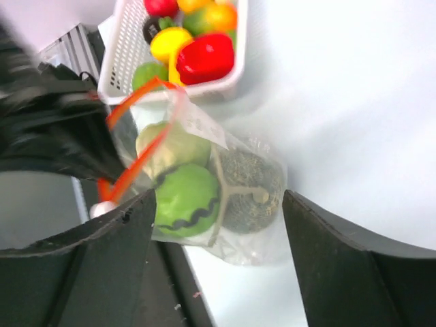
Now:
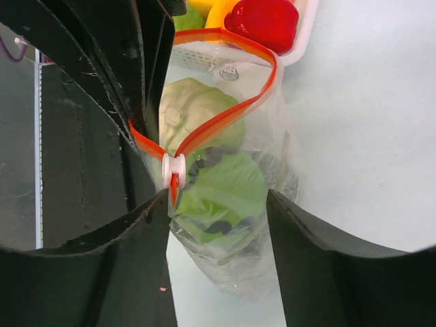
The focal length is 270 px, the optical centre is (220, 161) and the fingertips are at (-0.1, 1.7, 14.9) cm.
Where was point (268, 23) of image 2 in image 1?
[206, 58]
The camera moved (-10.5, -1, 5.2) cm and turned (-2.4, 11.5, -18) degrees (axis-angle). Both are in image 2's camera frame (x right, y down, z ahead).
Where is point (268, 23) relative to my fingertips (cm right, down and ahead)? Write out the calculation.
Same point in image 1: (206, 58)
Lens distortion: small
Without the rotation = (206, 58) rotated by (2.4, -11.5, 18) degrees = (187, 35)
Parallax in x = 187 - 268 = -81 px
Pixels from centre = 187 - 220 = -33 px
Depth = (focal length · move right - pixels from centre · move ahead) / parallax = (270 · (-10.5) - (-33) · 5.2) / (-81) = (-2835 - (-171.6)) / (-81) = -2663.4 / (-81) = 32.9 cm
Right of the camera = (x - centre x) · depth / focal length = (268 - 220) · 32.9 / 270 = 5.8 cm
Down from the camera = (y - centre y) · depth / focal length = (23 - 161) · 32.9 / 270 = -16.8 cm
From the fingertips = (right, down, depth) - fingertips = (5.8, -16.8, 32.9) - (-0.1, 1.7, 14.9) = (5.9, -18.5, 18.0) cm
Would closing now pinch that exact spot? no
